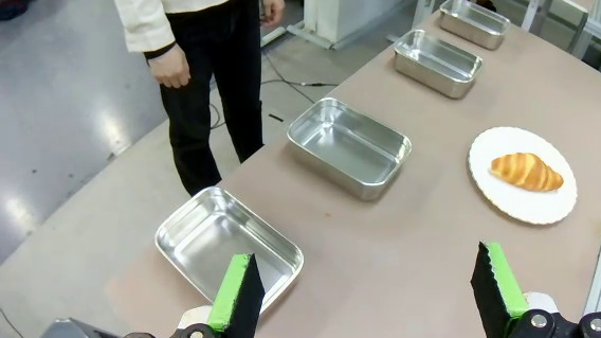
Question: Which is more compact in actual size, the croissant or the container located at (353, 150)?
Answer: the croissant

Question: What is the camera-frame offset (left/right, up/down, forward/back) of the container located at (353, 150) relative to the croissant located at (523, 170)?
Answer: 11.6 inches to the left / 1.3 inches up / 1.7 inches forward

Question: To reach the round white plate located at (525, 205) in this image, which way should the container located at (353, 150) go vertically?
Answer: down

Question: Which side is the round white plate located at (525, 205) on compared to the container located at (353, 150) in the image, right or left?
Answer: right

